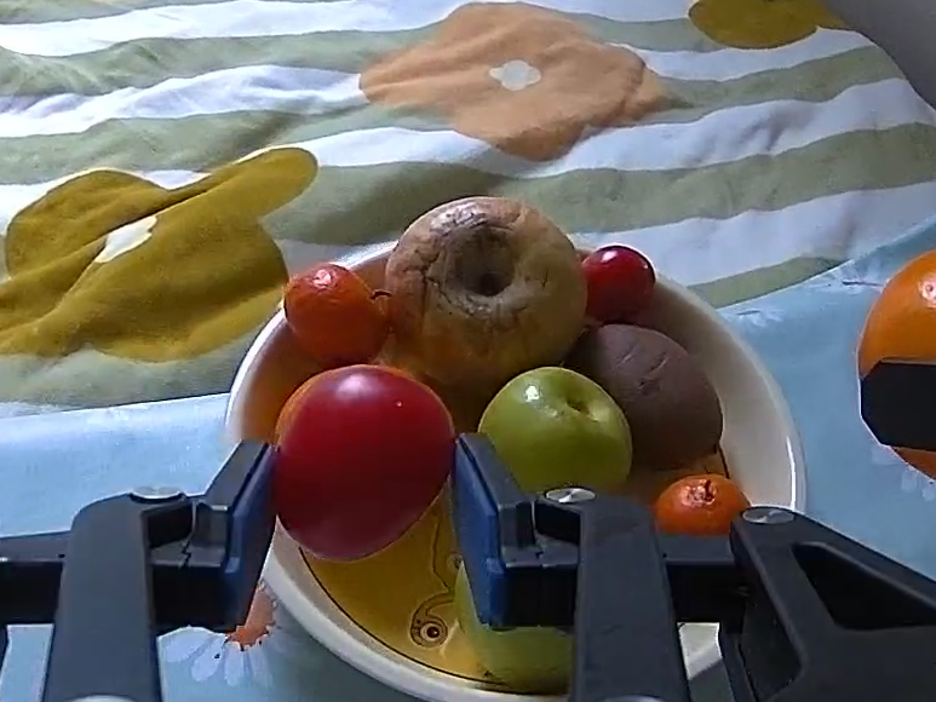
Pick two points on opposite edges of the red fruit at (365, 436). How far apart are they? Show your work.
Physical size ≈ 3.2 cm
Edge pixels: (365, 364), (365, 556)
Size in pixels = 556 − 364 = 192 px
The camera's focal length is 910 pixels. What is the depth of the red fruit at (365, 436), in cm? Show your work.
Distance from the camera = focal length × physical size / size in pixels = 910 × 3.2 / 192 = 15.2 cm
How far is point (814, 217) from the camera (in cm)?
68.0
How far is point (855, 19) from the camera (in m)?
1.099
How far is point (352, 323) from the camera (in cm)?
30.4
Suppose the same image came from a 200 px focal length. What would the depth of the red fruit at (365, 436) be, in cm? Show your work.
Distance from the camera = focal length × physical size / size in pixels = 200 × 3.2 / 192 = 3.3 cm
